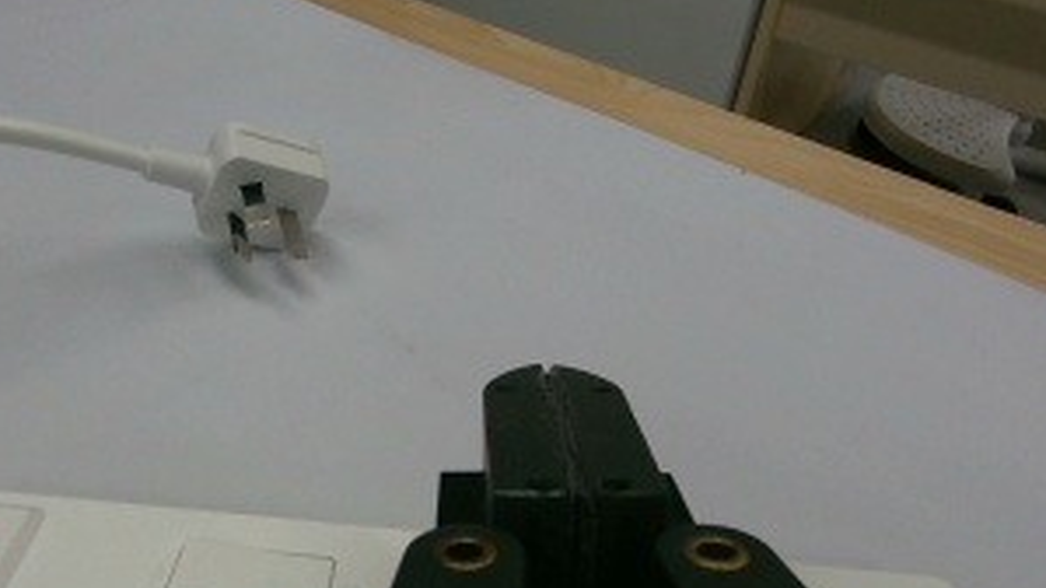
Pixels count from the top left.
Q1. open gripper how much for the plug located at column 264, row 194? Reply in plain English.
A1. Maybe 36 millimetres.

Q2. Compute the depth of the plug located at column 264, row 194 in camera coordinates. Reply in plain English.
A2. Close to 234 millimetres.

